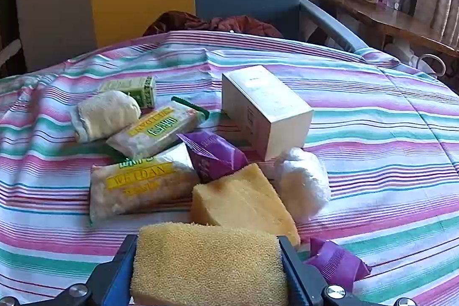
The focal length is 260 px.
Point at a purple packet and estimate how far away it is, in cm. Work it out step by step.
Location: (215, 158)
Opposite edges: (191, 160), (228, 142)
Apparent size = sqrt((228 - 191)^2 + (160 - 142)^2) = 41 px
Physical size ≈ 3.4 cm
Distance from the camera = focal length * physical size / apparent size = 260 * 3.4 / 41 = 21.6 cm
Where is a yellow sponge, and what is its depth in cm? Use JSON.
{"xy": [187, 267], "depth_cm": 9.9}
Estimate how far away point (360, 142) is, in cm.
26.2
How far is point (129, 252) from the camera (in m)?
0.100
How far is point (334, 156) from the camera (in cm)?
24.9
